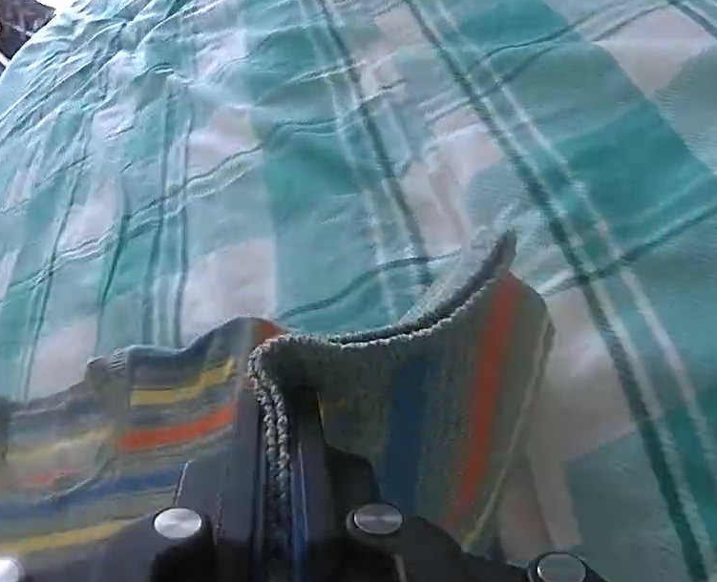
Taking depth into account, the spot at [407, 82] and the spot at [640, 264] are 9 inches apart.
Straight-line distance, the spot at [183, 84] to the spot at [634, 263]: 20 inches.
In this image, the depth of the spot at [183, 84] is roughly 23 inches.
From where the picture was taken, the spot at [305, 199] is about 16 inches away.
